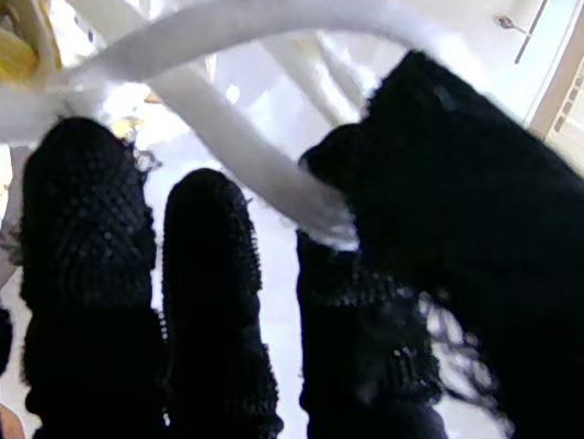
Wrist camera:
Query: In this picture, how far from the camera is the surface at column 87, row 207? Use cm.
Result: 9.1 centimetres, roughly.
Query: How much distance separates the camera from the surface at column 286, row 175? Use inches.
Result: Roughly 4.2 inches from the viewpoint.
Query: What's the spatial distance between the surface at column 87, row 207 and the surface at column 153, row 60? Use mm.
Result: Straight line: 30 millimetres.
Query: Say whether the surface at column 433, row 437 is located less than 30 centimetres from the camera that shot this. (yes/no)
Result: yes
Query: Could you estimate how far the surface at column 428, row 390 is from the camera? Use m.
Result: Looks like 0.122 metres.
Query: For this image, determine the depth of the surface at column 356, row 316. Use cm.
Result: The surface at column 356, row 316 sits about 11.7 centimetres away.
